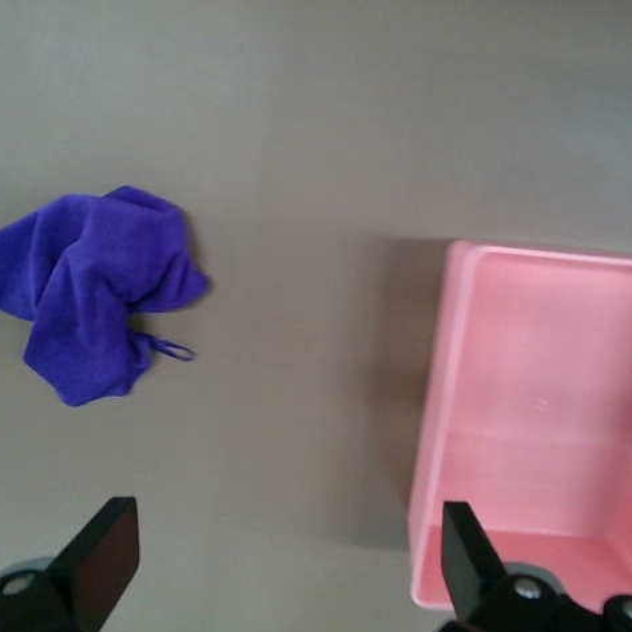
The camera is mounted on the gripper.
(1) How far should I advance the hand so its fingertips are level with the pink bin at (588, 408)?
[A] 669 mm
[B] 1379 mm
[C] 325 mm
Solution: [C]
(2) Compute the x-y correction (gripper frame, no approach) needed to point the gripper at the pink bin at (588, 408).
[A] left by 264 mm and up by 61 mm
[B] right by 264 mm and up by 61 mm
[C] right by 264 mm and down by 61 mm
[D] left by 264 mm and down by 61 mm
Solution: [C]
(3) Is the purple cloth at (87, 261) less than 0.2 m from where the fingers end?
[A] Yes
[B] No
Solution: [B]
